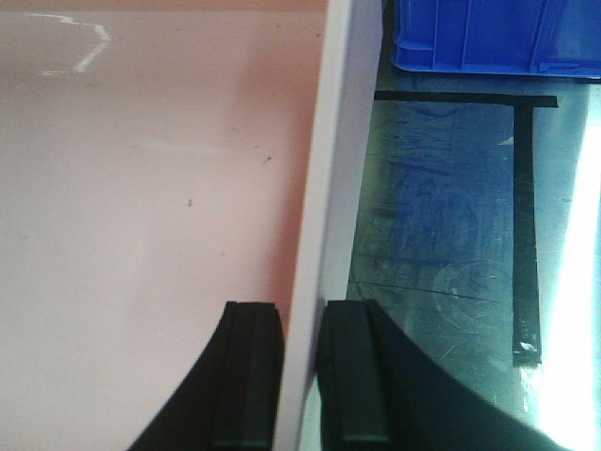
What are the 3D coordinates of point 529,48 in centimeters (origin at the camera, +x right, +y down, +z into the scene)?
(22.4, -15.6, 45.2)

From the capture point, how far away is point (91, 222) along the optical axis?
0.719ft

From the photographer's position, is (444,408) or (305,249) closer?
(444,408)

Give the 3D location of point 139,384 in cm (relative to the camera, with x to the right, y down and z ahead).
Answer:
(-6.6, 7.3, 19.9)

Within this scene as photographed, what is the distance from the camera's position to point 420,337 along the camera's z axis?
33.0cm

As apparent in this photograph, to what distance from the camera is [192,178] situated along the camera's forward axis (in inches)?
8.31

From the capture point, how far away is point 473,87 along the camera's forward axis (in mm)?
491

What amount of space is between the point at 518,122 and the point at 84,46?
1.261 feet

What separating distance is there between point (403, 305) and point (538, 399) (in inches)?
4.00

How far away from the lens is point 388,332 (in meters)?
0.095

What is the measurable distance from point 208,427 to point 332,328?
1.49 inches

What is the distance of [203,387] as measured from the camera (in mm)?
79

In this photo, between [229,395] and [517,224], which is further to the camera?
[517,224]

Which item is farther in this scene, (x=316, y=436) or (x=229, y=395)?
(x=316, y=436)

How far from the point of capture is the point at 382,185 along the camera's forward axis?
42.9 centimetres

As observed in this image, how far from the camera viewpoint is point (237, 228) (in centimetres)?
20.3

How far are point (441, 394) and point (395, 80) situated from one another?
19.21 inches
